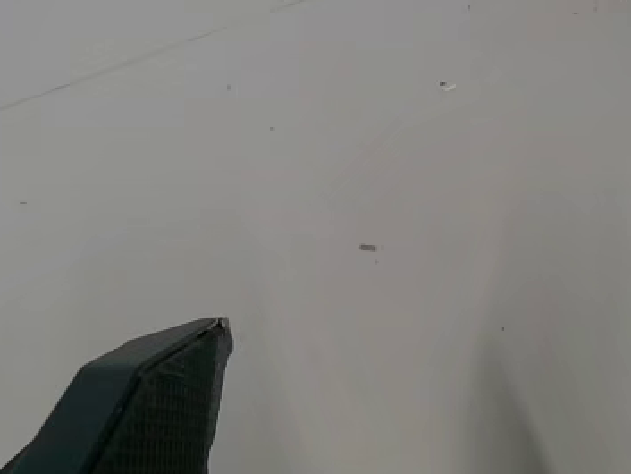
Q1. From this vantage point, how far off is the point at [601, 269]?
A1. 166 mm

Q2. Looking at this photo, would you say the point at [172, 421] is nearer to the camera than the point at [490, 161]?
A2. Yes

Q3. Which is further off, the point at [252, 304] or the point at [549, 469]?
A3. The point at [252, 304]

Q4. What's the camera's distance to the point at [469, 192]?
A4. 195 mm

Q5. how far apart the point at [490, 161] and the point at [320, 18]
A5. 111 mm

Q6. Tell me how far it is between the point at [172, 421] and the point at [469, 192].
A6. 133 mm

